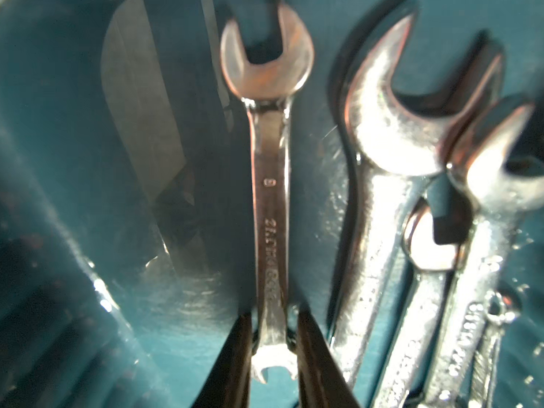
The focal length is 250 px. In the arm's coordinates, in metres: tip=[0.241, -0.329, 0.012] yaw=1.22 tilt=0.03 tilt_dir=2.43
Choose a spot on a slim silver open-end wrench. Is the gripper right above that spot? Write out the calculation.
Slim silver open-end wrench: at (269, 181)
Going straight down, the gripper lands at: (275, 325)
Offset right in the image ≈ -0.001 m
Offset up in the image ≈ 0.059 m
Image right, in the arm's axes = (cos(yaw), sin(yaw)) = (cos(1.22), sin(1.22)) = (0.344, 0.939)
Image up, in the arm's axes = (-sin(yaw), cos(yaw)) = (-0.939, 0.344)
Move = offset right × image right + offset up × image up = -0.001 × (0.344, 0.939) + 0.059 × (-0.939, 0.344) = (-0.056, 0.019) m
Goal = tip + move = (0.241, -0.329) + (-0.056, 0.019) = (0.185, -0.310) m
Length of the move = √((-0.056)² + 0.019²) = 0.059 m
Lined up (within 0.02 m)? 0.059 ≥ 0.02, so no
